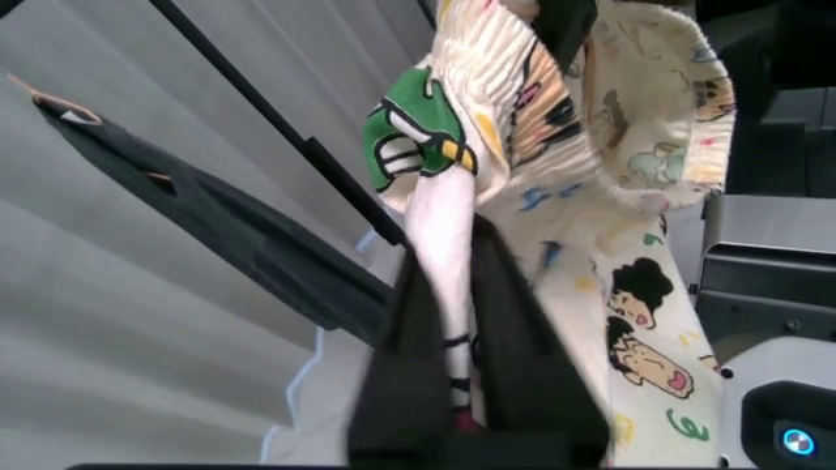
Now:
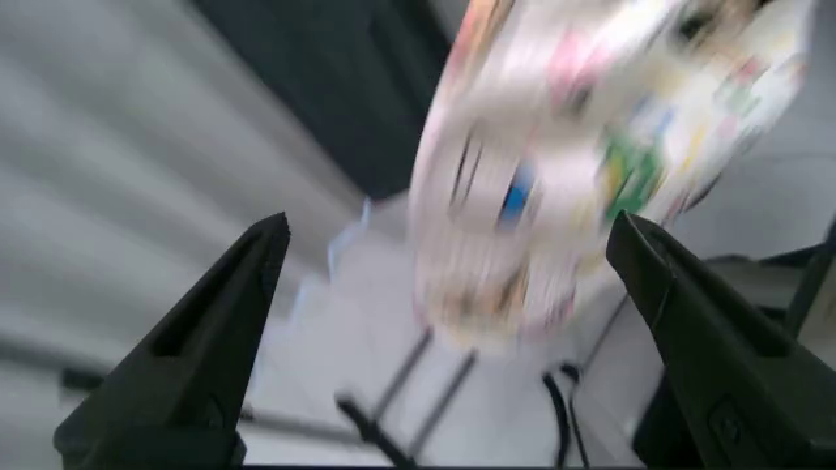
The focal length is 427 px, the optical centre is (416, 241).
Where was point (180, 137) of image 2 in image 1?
[114, 318]
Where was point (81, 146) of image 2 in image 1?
[0, 355]
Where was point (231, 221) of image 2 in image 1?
[178, 390]
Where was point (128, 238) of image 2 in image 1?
[60, 440]
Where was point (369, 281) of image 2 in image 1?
[333, 418]
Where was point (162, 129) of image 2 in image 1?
[93, 315]
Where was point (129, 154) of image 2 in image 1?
[58, 349]
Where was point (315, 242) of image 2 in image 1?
[271, 388]
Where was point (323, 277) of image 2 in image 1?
[285, 423]
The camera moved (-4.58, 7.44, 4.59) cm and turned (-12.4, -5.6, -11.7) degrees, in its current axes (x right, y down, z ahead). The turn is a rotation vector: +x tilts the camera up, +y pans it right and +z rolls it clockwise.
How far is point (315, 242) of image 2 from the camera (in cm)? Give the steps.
In image 1: (271, 388)
Lens distortion: small
Corrected for the turn = (271, 388) rotated by (12.4, 5.6, 11.7) degrees = (305, 263)
Disparity in y = 263 − 242 = 21 px
Pixels from centre = 263 − 241 = 22 px
Depth = (focal length × move down − pixels from centre × move ahead) / disparity = (427 × 7.44 − 22 × 4.59) / 21 = (3176.88 − 100.98) / 21 = 3075.9 / 21 = 146.5 cm
